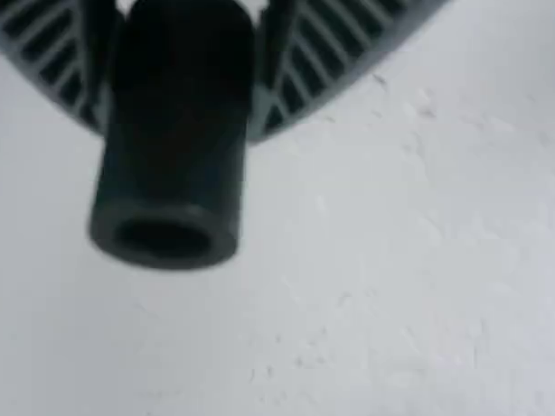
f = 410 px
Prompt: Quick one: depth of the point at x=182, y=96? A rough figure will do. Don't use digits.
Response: six centimetres

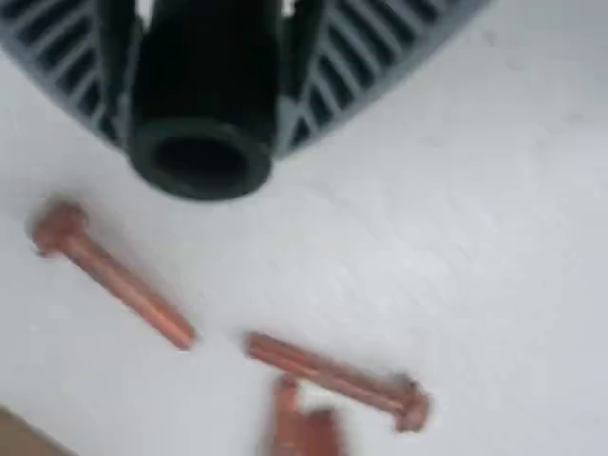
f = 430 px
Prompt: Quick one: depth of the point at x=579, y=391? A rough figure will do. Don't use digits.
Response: nineteen centimetres

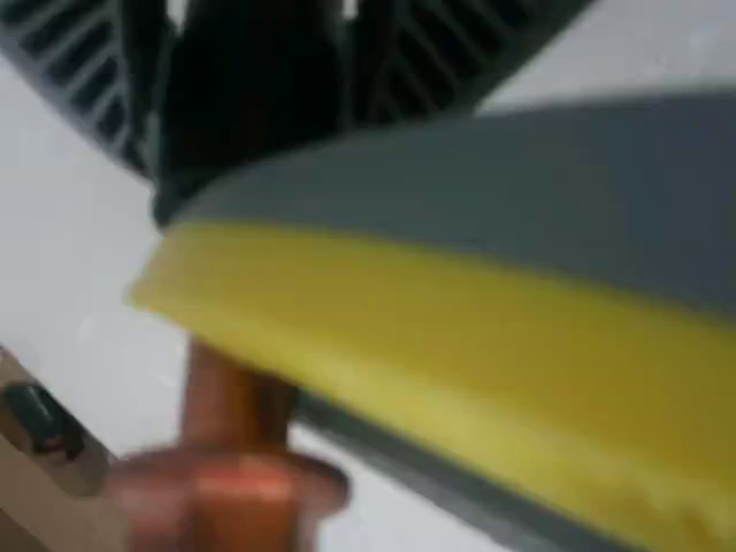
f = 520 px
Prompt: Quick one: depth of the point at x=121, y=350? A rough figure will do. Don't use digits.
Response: twenty-five centimetres

